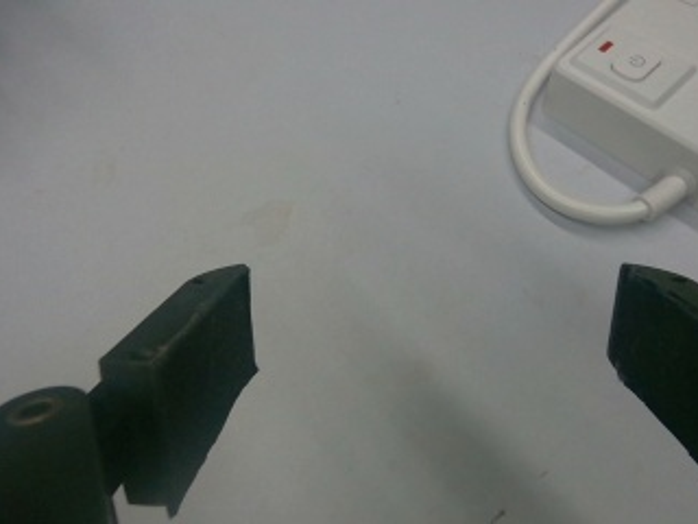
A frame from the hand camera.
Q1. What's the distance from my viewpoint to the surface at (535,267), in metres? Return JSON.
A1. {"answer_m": 0.170}

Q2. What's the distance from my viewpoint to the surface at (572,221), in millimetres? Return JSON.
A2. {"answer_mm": 175}

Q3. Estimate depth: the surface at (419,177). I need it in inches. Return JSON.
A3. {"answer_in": 7.7}

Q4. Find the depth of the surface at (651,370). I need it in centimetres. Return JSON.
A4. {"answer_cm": 8.4}

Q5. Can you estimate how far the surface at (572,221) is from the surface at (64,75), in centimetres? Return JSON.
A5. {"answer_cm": 26.8}

